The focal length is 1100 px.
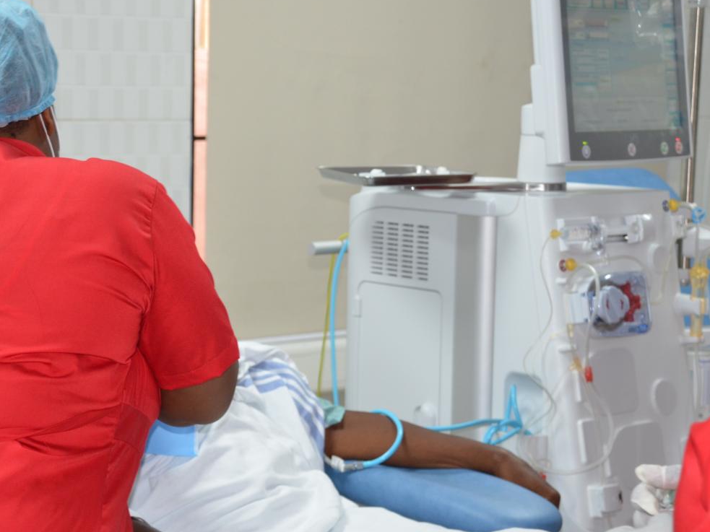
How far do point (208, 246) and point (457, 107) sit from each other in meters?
1.03

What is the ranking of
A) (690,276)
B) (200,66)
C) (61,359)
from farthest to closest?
(200,66) > (690,276) > (61,359)

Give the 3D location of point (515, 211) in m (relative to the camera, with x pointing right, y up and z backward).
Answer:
(0.32, 0.11, -2.24)

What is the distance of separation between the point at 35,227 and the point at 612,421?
149 centimetres

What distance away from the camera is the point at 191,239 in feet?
4.02

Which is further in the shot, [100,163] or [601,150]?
[601,150]

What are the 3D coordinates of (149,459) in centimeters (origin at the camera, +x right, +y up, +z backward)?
(-35, -33, -185)

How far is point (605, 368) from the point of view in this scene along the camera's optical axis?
227 centimetres

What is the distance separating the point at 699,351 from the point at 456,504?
0.79 meters

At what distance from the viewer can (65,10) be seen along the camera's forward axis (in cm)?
262

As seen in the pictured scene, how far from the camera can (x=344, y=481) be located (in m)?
2.13

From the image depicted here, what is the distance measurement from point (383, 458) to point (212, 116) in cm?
153

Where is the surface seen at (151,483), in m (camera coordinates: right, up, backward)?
(-0.34, -0.36, -1.82)

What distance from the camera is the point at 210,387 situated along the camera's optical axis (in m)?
1.28

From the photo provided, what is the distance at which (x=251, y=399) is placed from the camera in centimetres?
209

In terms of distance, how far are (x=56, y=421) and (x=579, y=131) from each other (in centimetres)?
138

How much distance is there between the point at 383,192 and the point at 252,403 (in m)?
0.62

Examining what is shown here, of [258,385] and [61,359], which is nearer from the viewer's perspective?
[61,359]

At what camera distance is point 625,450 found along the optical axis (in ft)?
7.54

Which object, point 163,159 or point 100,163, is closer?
point 100,163

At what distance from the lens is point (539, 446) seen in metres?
2.24

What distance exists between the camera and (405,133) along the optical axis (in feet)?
12.1

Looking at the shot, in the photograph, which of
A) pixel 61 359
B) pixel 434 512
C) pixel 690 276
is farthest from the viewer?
pixel 690 276
